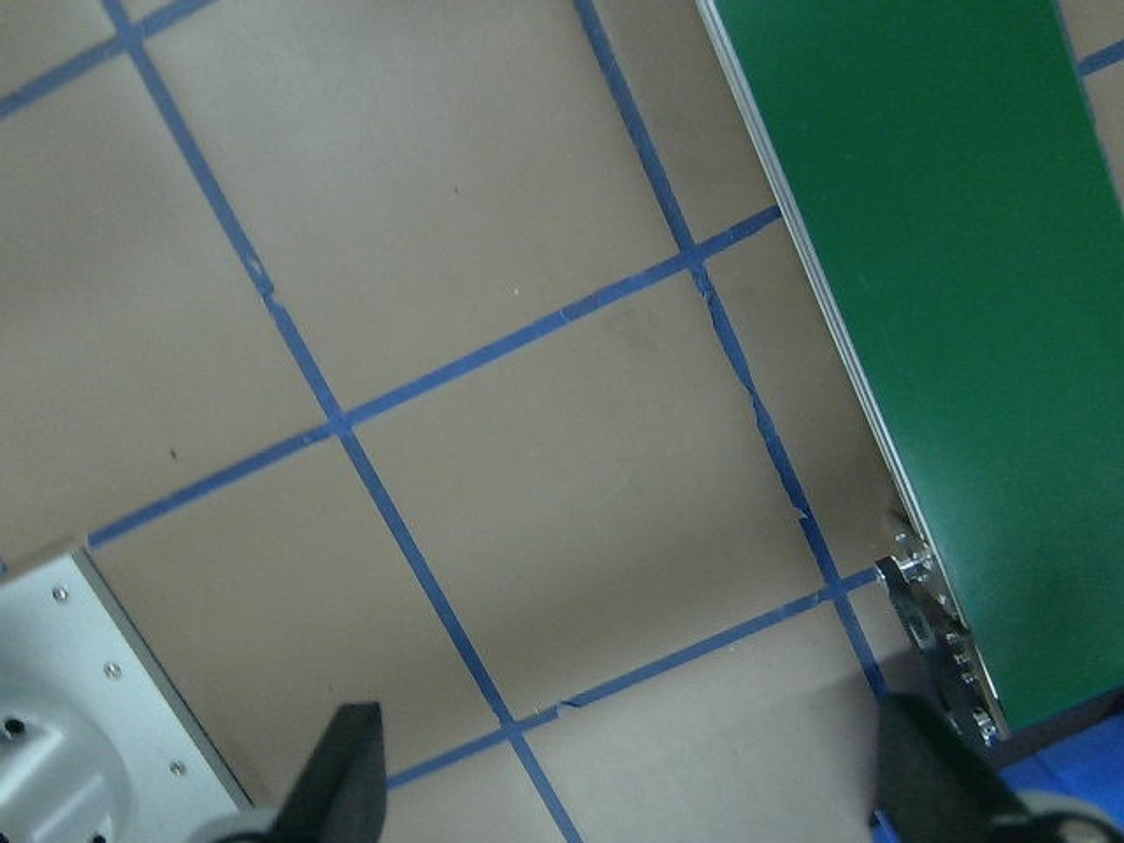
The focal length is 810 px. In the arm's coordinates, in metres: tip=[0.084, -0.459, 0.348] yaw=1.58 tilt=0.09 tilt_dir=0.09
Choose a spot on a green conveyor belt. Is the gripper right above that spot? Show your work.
Green conveyor belt: pixel (926, 127)
Spot straight below the gripper: (581, 413)
Error right in the image: about 0.169 m
Error up in the image: about 0.155 m
Image right, in the arm's axes = (cos(yaw), sin(yaw)) = (cos(1.58), sin(1.58)) = (-0.009, 1.000)
Image up, in the arm's axes = (-sin(yaw), cos(yaw)) = (-1.000, -0.009)
Move = error right * image right + error up * image up = 0.169 * (-0.009, 1.000) + 0.155 * (-1.000, -0.009) = (-0.157, 0.168) m
New position = tip + move = (0.084, -0.459) + (-0.157, 0.168) = (-0.073, -0.291) m
Length of the move = sqrt((-0.157)^2 + 0.168^2) = 0.230 m
Lined up (within 0.02 m)? 0.230 >= 0.02, so no
